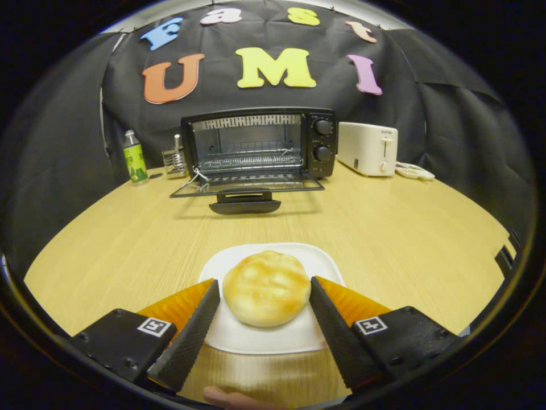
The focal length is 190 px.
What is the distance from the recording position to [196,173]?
39.5 cm

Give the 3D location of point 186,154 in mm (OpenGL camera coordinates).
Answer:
(-192, 133, -371)

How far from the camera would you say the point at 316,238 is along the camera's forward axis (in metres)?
0.233

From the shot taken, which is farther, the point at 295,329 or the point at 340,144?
the point at 340,144

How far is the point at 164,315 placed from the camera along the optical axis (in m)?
0.075

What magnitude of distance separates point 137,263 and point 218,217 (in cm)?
15.4

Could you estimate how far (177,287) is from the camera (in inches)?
6.33

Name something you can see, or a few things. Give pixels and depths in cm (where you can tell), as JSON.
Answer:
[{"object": "wire holder", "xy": [175, 160]}, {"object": "round golden bun", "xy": [265, 287], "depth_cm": 11.8}, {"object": "small white dish", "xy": [414, 171], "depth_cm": 47.6}, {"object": "white pop-up toaster", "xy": [367, 148], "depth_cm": 42.2}, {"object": "green-labelled bottle", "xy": [135, 158], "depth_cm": 44.5}, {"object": "black toaster oven", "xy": [260, 143], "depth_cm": 56.9}]

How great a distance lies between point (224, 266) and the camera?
18.3 cm

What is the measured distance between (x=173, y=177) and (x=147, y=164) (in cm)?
35.0

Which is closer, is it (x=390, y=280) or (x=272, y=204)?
(x=390, y=280)

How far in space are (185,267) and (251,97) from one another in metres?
0.759

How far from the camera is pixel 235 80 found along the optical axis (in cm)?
61.3

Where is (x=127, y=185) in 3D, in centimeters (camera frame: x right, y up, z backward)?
(-52.7, 8.7, -52.3)

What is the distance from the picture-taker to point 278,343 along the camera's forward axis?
0.334 feet

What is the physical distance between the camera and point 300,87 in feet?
2.133

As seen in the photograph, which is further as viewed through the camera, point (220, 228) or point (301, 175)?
point (301, 175)

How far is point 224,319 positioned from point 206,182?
347 mm
